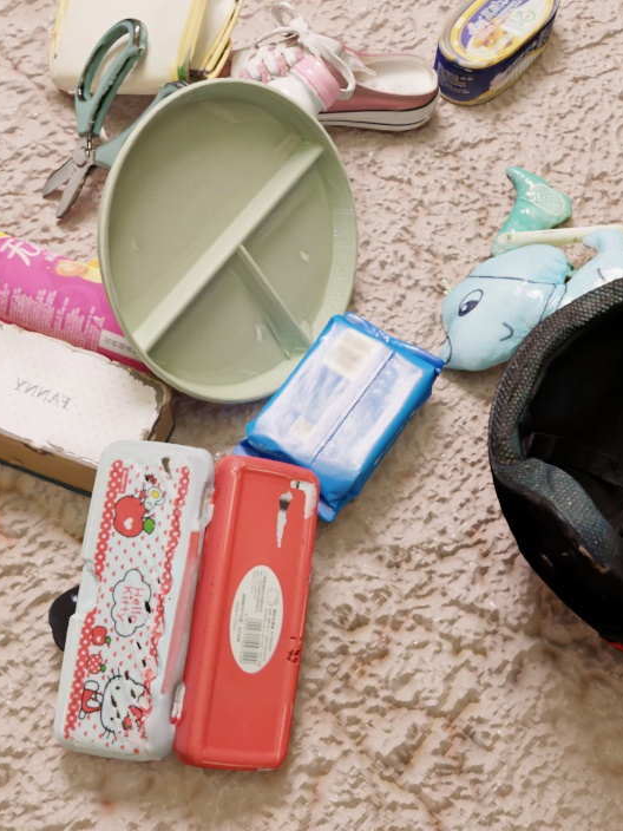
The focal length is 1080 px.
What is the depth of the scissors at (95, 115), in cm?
84.9
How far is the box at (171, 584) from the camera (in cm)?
69.8
